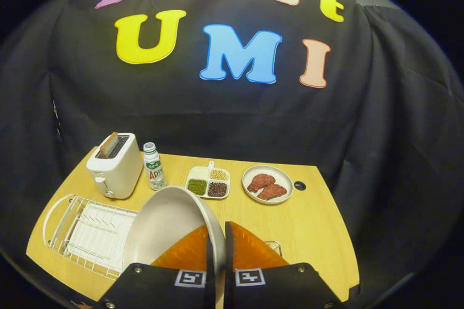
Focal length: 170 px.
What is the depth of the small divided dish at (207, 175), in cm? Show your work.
Real size ≈ 15.8 cm
Edge pixels: (187, 177), (230, 181)
Size in pixels = √((230 − 187)² + (181 − 177)²) = 43 px
Depth = focal length × real size ÷ size in pixels = 170 × 15.8 ÷ 43 = 62.5 cm
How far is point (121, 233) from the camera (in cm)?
40.0
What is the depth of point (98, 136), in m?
0.742
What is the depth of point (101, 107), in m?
0.654
